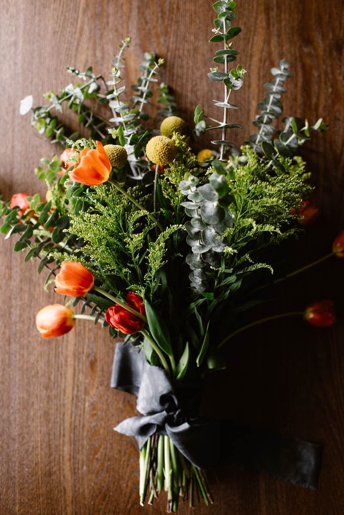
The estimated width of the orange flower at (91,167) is 5.0 centimetres.
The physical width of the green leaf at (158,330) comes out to 2.4 centimetres.
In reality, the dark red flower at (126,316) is 5.0 centimetres wide.
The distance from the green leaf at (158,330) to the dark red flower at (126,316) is 5.2 centimetres.
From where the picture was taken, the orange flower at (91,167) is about 80.1 centimetres away.
